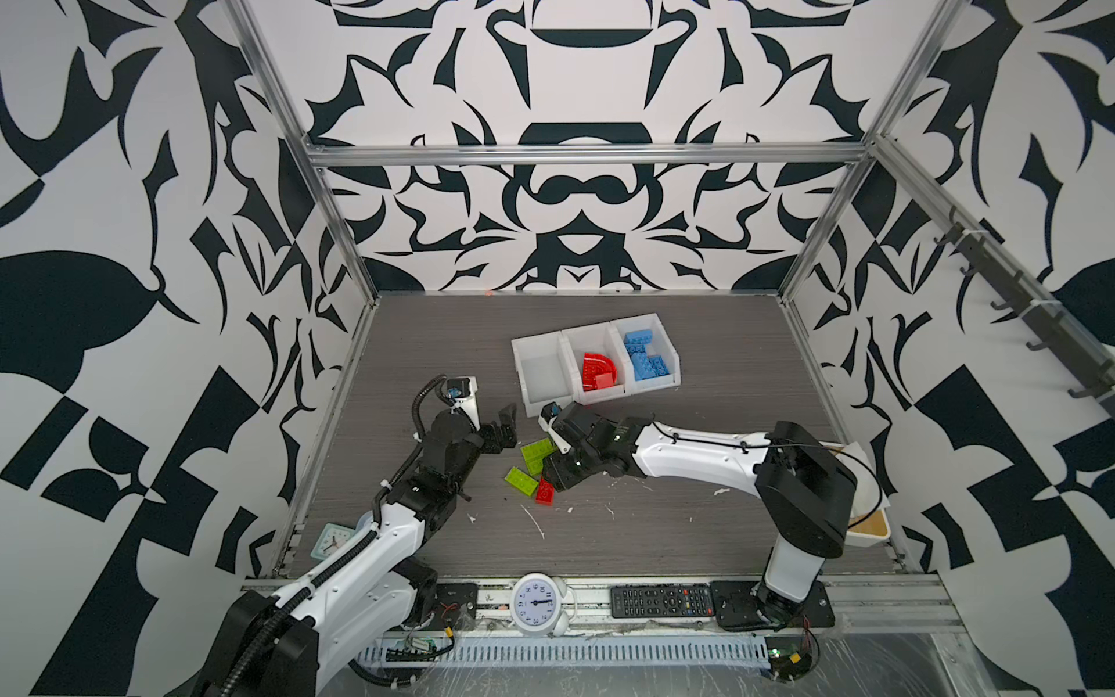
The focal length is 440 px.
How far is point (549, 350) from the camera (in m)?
1.06
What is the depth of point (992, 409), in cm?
69.2
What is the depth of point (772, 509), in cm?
48.2
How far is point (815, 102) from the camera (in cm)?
89.9
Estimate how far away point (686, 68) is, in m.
0.84
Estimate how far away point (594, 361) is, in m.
1.06
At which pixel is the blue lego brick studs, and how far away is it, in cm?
(633, 341), 110.4 cm
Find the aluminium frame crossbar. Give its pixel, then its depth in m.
(303, 155), 0.937 m
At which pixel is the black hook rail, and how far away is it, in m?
(1020, 295), 0.614 m
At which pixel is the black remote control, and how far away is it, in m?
(632, 600), 0.747 m
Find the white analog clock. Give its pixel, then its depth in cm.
(535, 605), 73.3 cm
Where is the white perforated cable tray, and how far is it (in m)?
(699, 647), 0.723 m
